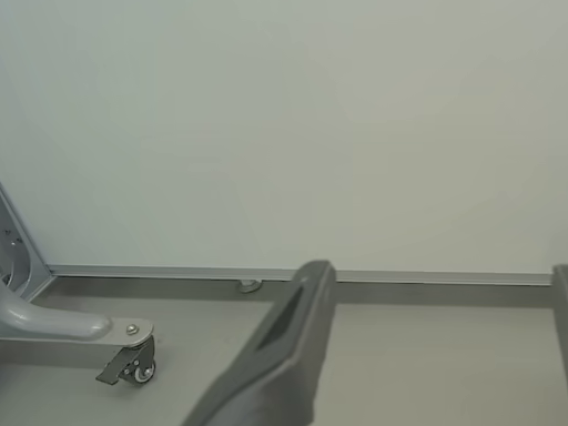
Answer this for the image: point column 378, row 59 closer to the camera than point column 316, row 229? Answer in JSON. -> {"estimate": true}
Camera distance of point column 474, row 56? I need it in cm. Answer in JSON. -> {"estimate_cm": 55.8}
What's nearer the camera in this picture, point column 533, row 219 or point column 508, row 300? Answer in JSON. -> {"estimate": "point column 533, row 219"}
Say whether point column 215, row 355 is located less than 60 centimetres from the camera that shot this. Answer in JSON. -> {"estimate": false}
I'm checking: point column 32, row 17 further than 160 centimetres from the camera? Answer in JSON. -> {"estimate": false}
I want to know how far point column 533, row 219 is from point column 32, row 17. I need it in cm. Answer in JSON. -> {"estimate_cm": 62.9}
